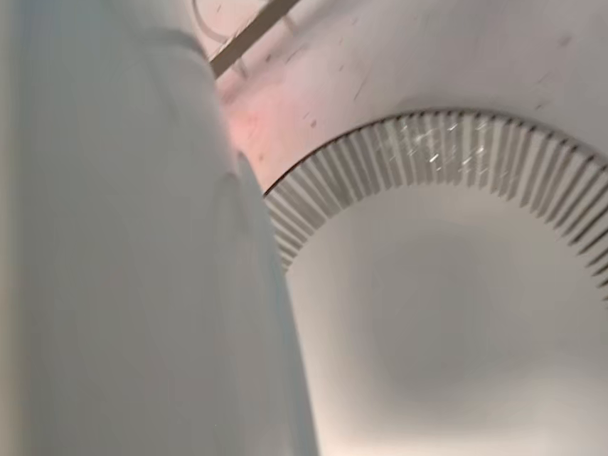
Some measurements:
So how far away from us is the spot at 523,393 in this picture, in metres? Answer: 0.201
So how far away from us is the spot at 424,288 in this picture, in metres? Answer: 0.233
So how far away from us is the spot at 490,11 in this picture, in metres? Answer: 0.278
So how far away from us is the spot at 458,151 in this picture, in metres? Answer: 0.219
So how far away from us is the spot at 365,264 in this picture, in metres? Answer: 0.249
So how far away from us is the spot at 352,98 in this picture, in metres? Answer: 0.302
